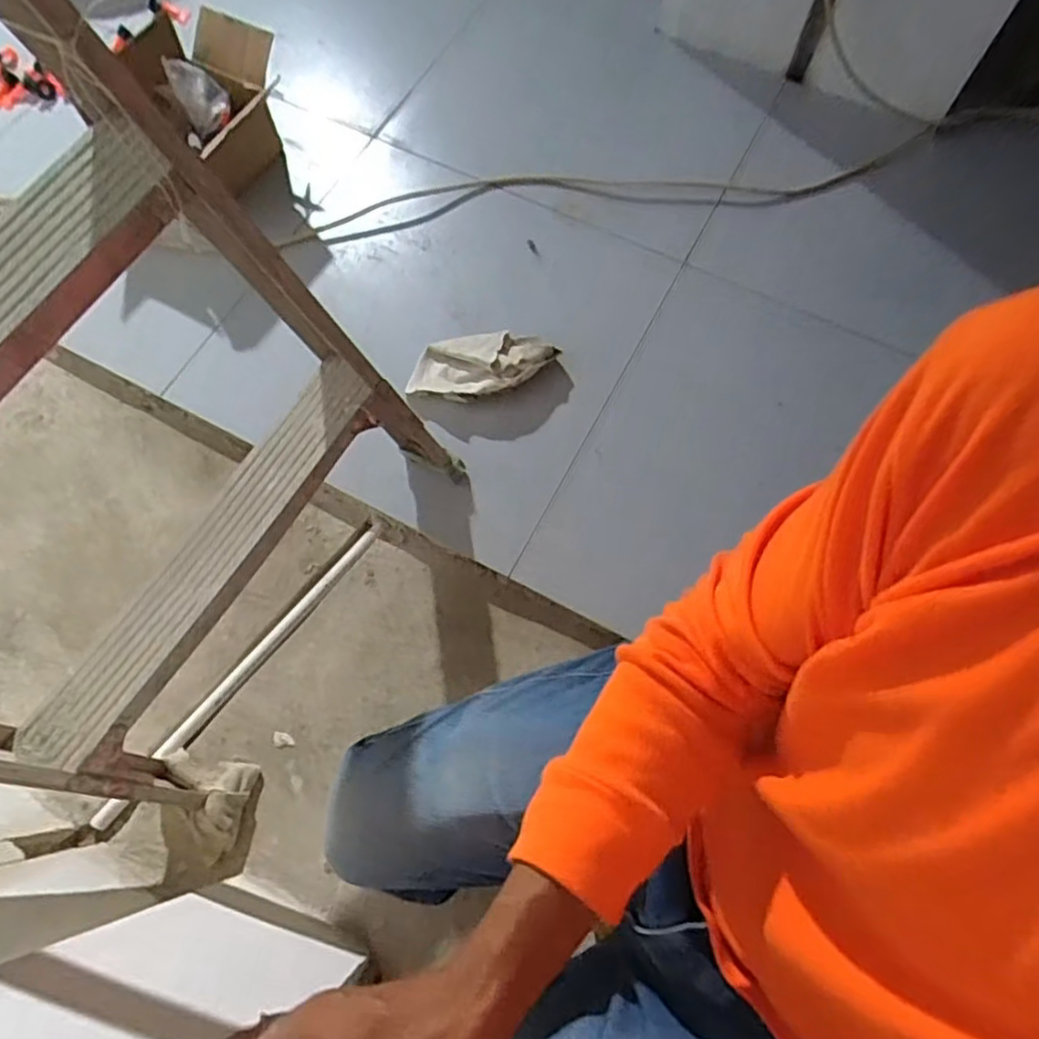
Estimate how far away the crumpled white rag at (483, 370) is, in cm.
101.5
